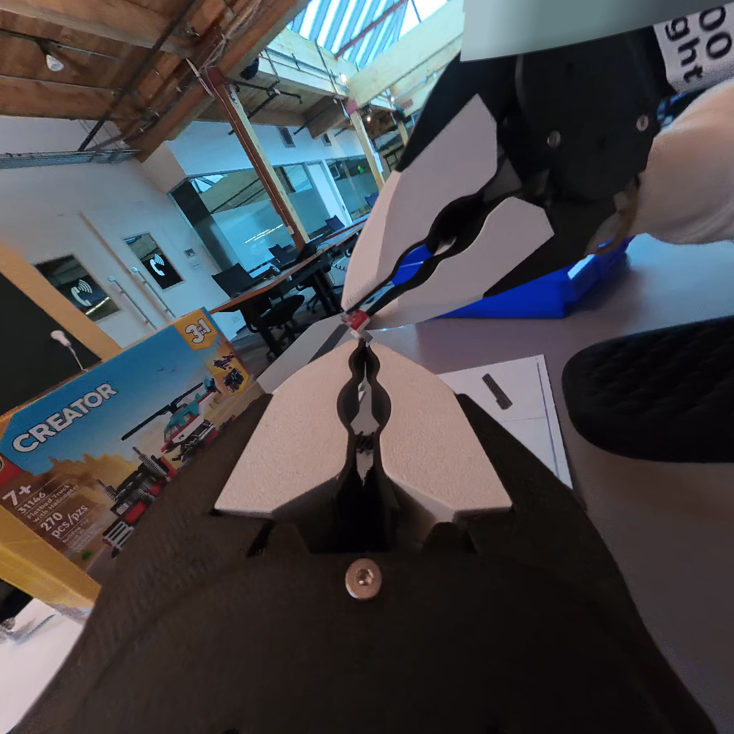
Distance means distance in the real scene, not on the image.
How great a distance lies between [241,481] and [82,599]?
0.299 meters

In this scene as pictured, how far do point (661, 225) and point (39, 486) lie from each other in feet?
1.558

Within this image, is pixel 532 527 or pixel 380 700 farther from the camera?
pixel 532 527

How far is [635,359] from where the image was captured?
0.788ft

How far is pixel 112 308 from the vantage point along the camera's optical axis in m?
4.038

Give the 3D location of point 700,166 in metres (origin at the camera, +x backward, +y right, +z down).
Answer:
(-0.179, 0.194, -0.117)

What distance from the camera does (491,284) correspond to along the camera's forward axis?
133 millimetres

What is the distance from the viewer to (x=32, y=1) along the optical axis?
230.2cm

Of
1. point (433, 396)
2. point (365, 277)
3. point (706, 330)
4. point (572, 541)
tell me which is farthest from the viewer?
point (706, 330)

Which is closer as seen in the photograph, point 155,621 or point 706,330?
point 155,621

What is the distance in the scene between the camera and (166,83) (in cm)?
400.9

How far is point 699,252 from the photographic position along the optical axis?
35.7 centimetres

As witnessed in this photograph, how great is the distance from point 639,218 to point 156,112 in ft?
19.906

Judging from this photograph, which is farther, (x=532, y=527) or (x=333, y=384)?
(x=333, y=384)

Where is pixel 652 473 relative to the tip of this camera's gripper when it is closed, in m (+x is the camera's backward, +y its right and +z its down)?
(-0.043, 0.174, 0.074)

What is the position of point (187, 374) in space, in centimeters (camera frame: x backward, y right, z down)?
(-34.6, -20.2, 0.8)

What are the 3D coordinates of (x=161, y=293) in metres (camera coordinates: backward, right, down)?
(-4.624, -3.080, -1.099)

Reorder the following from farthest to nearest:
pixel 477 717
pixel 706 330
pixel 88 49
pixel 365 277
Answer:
pixel 88 49, pixel 706 330, pixel 365 277, pixel 477 717

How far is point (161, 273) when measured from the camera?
4.670 metres

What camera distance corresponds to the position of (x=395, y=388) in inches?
3.84

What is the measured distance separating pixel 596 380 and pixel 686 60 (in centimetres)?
18.9

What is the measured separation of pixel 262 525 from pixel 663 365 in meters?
0.290

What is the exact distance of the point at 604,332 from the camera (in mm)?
314

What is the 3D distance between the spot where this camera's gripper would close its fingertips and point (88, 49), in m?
5.354

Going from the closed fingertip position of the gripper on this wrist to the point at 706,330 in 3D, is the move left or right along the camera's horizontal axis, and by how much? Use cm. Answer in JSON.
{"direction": "right", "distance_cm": 25.7}

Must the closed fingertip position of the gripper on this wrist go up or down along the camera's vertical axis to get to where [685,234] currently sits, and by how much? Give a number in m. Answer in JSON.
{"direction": "up", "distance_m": 0.081}

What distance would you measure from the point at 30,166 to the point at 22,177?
185 millimetres
